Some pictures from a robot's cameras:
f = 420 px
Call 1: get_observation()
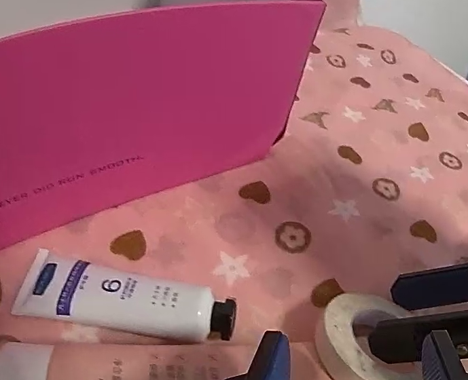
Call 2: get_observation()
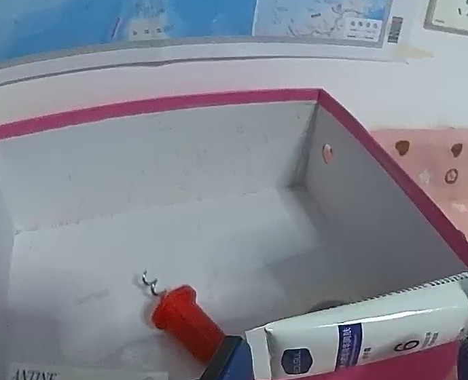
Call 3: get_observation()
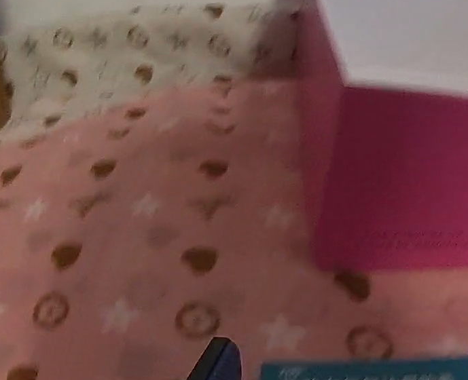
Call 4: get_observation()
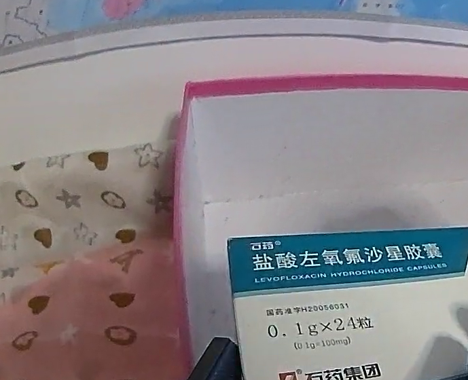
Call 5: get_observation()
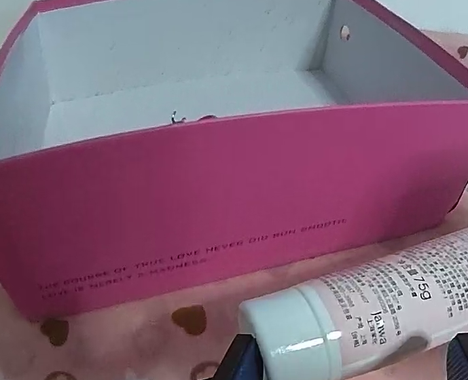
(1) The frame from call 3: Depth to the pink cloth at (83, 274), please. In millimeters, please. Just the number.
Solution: 214
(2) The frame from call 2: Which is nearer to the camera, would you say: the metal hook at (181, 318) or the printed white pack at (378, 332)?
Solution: printed white pack
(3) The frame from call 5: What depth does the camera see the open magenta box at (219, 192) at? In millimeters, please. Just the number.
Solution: 194
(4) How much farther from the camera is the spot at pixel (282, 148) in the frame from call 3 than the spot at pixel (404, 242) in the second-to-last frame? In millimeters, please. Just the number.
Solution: 151
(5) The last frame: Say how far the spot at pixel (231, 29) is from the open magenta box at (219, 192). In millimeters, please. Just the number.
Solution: 246
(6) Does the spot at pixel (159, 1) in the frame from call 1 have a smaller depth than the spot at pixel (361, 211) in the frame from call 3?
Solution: no
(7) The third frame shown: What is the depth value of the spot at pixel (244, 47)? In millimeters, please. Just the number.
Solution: 374
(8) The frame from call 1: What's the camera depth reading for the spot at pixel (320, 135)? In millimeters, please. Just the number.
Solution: 287
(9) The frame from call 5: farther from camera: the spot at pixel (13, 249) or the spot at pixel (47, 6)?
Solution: spot at pixel (47, 6)
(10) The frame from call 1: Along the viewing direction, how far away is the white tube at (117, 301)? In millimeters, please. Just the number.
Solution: 162
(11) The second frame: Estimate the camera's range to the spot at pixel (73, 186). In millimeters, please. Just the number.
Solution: 340
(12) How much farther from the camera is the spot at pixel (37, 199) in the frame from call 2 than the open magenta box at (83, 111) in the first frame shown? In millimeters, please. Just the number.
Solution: 162
